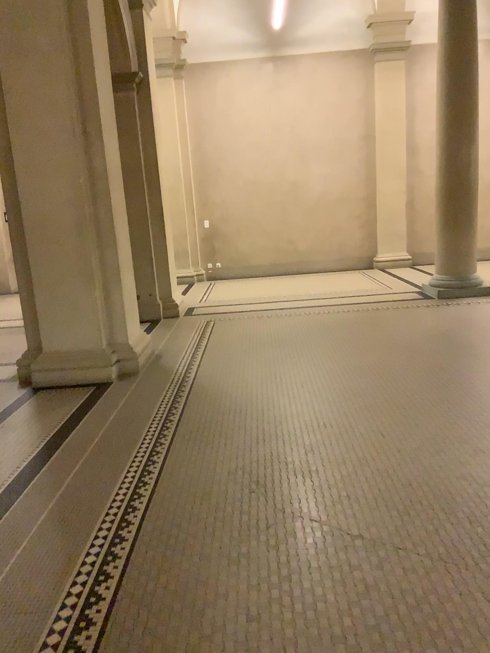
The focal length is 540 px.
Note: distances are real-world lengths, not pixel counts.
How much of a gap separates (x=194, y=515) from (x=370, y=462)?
1.00 m

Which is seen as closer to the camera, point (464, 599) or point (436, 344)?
point (464, 599)

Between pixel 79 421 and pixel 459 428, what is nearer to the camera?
pixel 459 428

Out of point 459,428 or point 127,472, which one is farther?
point 459,428

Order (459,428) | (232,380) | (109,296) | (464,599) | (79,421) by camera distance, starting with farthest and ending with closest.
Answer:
(109,296) > (232,380) > (79,421) > (459,428) > (464,599)

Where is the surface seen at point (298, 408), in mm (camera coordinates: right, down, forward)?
(380, 617, 3771)

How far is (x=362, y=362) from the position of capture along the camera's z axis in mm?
4668

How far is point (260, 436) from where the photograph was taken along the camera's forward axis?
3.35 meters

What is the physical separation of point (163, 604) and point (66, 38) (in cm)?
428

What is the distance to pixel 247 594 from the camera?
6.47ft

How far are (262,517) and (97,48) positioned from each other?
3988mm

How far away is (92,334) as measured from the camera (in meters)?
4.86

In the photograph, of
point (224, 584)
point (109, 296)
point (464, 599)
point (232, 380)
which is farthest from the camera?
point (109, 296)

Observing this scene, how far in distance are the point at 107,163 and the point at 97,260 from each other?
33.2 inches

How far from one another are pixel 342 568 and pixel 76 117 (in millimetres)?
4022

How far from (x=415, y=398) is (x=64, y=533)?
243 centimetres

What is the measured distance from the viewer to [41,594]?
6.74 ft

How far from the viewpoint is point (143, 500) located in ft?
8.81

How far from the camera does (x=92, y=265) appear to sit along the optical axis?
4797mm

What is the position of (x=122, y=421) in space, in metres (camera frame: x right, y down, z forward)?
(-0.84, 0.70, 3.74)

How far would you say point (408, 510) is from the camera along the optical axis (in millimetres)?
2422

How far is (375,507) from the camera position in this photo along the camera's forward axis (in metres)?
2.47

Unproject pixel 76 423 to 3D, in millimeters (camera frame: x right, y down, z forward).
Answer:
(-1161, 723, 3768)
